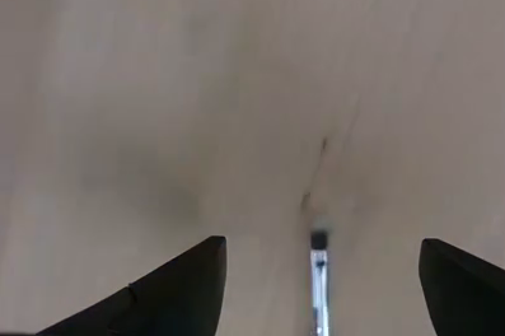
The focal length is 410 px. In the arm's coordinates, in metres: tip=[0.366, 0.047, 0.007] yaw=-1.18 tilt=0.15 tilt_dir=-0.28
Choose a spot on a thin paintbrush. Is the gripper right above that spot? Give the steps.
Thin paintbrush: pixel (317, 320)
Going straight down, the gripper lands at: (313, 238)
Error right in the image ≈ 0.002 m
Error up in the image ≈ -0.028 m
Image right, in the arm's axes = (cos(yaw), sin(yaw)) = (cos(-1.18), sin(-1.18)) = (0.381, -0.925)
Image up, in the arm's axes = (-sin(yaw), cos(yaw)) = (0.925, 0.381)
Move = error right × image right + error up × image up = 0.002 × (0.381, -0.925) + (-0.028) × (0.925, 0.381) = (-0.025, -0.013) m
Goal = tip + move = (0.366, 0.047) + (-0.025, -0.013) = (0.341, 0.034) m
Length of the move = √((-0.025)² + (-0.013)²) = 0.028 m
Lined up (within 0.02 m)? 0.028 ≥ 0.02, so no
